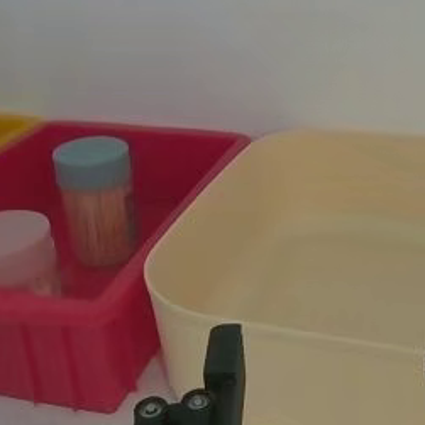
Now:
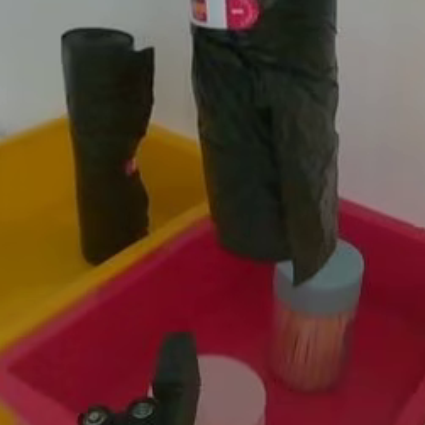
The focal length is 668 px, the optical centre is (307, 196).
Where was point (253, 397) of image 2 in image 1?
[38, 224]
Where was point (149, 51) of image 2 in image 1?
out of view
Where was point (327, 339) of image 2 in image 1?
[112, 214]
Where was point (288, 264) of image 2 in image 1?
[60, 150]
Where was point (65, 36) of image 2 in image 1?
out of view
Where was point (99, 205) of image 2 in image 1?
out of view
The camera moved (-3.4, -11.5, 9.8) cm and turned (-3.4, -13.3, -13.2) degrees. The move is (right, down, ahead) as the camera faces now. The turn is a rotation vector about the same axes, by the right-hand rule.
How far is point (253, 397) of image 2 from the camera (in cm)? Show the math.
Match in image 1: (38, 224)
Lens distortion: small
With the camera's turn undone = (38, 224) rotated by (3.4, 13.3, 13.2) degrees = (209, 143)
Parallax in y = 143 - 397 = -254 px
Pixels from centre = 143 - 196 = -53 px
Depth = (focal length * move down - pixels from centre * move ahead) / parallax = (668 * (-11.5) - (-53) * 9.8) / (-254) = (-7682 - (-519.4)) / (-254) = -7162.6 / (-254) = 28.2 cm
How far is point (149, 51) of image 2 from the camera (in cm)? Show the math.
Match in image 1: out of view, so can't triangulate
Estimated depth ~ 41.4 cm
